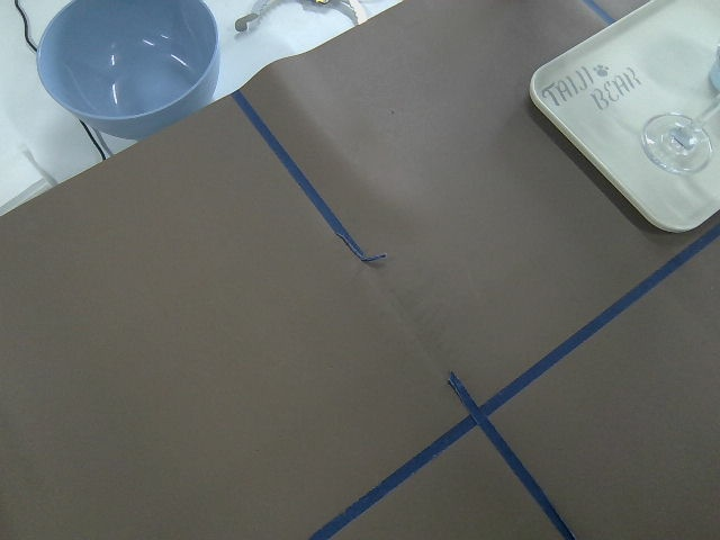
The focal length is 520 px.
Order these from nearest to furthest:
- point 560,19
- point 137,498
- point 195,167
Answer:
1. point 137,498
2. point 195,167
3. point 560,19

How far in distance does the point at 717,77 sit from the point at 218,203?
20.94 inches

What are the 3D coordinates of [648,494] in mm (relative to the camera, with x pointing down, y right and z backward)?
(176, 229, -415)

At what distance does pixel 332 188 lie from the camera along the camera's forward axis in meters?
0.508

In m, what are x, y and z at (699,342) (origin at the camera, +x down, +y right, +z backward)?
(0.061, 0.297, -0.458)

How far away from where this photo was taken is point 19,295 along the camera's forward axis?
0.467 m

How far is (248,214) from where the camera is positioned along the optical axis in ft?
1.630

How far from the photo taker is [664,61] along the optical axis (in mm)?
565

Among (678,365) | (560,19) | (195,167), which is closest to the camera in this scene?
(678,365)

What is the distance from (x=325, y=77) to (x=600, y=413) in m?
0.418

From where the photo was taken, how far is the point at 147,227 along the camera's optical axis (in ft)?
1.611

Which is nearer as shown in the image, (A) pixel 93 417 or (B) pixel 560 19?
(A) pixel 93 417

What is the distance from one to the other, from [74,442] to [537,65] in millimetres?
572

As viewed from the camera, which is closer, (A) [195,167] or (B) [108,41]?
(A) [195,167]

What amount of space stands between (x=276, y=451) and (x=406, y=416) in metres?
0.110

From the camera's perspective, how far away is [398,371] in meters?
0.447

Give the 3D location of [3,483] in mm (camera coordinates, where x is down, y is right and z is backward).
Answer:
(167, -283, -413)

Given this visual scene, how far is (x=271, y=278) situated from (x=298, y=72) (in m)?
0.232

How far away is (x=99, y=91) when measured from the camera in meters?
0.607

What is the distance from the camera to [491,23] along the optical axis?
0.581 m

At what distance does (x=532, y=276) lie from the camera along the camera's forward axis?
0.478 metres

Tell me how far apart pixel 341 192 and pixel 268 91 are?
5.58 inches

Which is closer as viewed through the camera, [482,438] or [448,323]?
[482,438]
